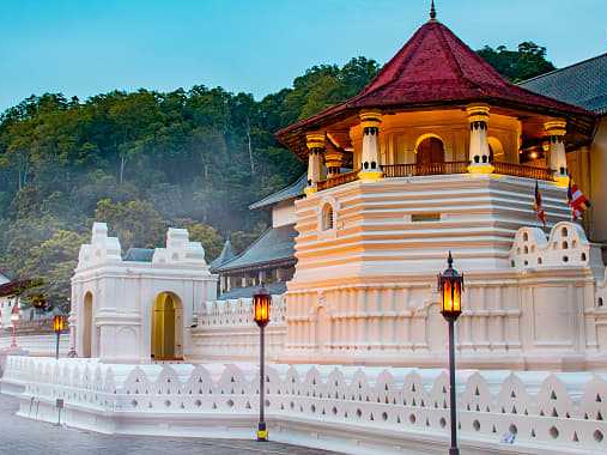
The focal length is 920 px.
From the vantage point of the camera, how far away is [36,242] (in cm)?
6390

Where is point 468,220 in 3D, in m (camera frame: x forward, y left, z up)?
(22.58, -4.02, 0.16)

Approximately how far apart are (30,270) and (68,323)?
17524mm

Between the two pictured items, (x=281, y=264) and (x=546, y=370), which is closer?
(x=546, y=370)

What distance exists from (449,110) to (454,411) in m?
12.7

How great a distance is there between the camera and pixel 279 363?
26.0 m

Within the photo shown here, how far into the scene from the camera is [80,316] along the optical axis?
33.0 metres

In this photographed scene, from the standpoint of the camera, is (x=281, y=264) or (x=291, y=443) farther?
(x=281, y=264)

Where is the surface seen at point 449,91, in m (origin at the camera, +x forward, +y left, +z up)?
(23.34, -3.67, 3.42)

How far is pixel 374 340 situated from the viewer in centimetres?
2282

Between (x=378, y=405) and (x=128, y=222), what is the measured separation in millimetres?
42126

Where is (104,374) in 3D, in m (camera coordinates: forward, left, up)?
(20.51, 4.44, -3.28)

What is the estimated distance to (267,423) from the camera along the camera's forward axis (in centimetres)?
1850

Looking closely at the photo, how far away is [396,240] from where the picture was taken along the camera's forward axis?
2304 cm

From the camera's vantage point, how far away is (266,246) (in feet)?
146

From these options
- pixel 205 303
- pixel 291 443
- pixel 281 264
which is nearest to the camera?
pixel 291 443

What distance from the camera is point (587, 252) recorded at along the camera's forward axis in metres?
20.0

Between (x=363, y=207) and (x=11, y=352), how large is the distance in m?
25.6

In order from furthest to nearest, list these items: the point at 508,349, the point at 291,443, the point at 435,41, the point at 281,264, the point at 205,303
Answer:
the point at 281,264
the point at 205,303
the point at 435,41
the point at 508,349
the point at 291,443

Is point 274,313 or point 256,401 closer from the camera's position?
point 256,401

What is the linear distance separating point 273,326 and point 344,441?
1088 centimetres

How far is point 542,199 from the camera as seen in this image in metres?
23.9

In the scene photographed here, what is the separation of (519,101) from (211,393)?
422 inches
